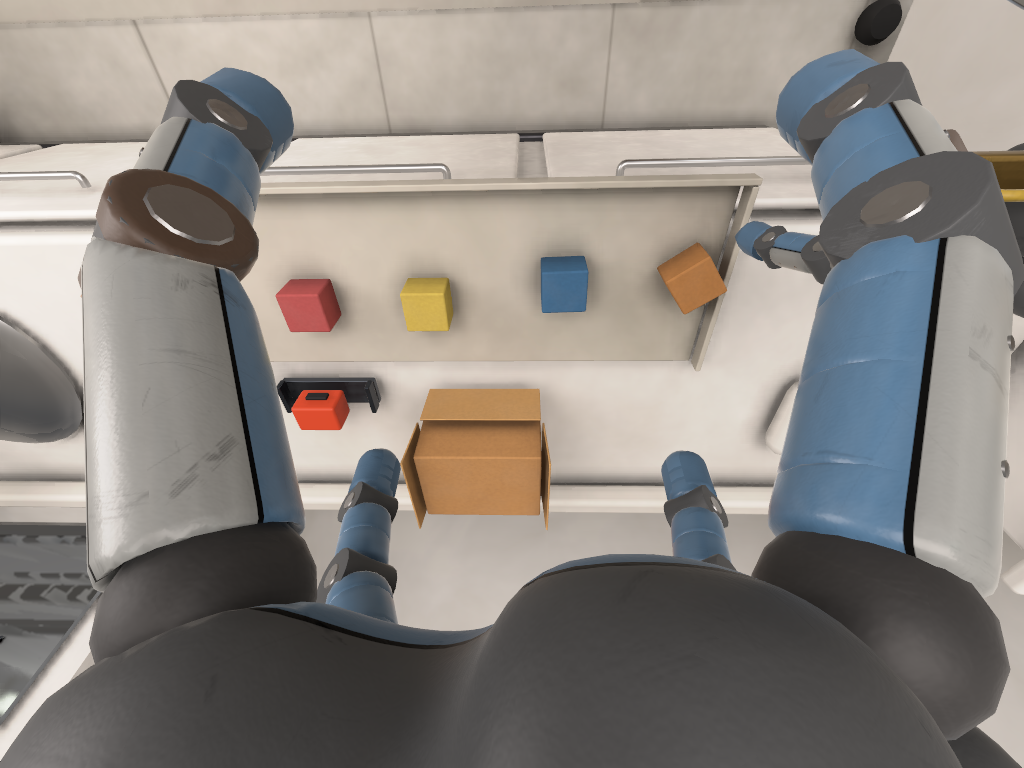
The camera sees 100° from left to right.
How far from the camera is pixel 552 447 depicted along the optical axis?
0.84 meters

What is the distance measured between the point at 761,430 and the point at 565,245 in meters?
0.53

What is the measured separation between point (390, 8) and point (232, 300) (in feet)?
4.44

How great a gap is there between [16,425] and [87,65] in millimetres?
1003

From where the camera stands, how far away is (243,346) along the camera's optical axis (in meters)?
0.07

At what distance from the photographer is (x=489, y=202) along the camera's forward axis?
0.54 metres

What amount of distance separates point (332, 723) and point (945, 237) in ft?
0.32

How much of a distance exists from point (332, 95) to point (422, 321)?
3.198ft

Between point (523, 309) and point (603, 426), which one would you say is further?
point (603, 426)

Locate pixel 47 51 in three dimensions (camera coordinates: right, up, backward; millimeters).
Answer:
(-1219, 872, -1120)

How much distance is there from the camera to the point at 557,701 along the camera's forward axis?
0.03 m

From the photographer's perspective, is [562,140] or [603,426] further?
[562,140]

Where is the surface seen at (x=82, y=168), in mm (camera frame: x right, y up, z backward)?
(-938, 471, -932)

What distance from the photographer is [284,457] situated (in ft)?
0.21

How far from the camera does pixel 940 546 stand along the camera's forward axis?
0.04 metres

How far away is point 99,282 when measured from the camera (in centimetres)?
6.2

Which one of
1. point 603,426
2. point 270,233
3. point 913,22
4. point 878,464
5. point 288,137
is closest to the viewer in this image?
point 878,464

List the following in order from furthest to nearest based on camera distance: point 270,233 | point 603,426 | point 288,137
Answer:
point 603,426 > point 270,233 > point 288,137

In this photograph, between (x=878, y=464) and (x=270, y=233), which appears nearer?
(x=878, y=464)

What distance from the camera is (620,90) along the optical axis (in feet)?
3.74

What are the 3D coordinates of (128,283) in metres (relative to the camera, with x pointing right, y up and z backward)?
(-0.055, 0.015, -0.062)

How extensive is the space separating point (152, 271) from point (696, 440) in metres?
0.86

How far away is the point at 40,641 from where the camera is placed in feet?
3.03
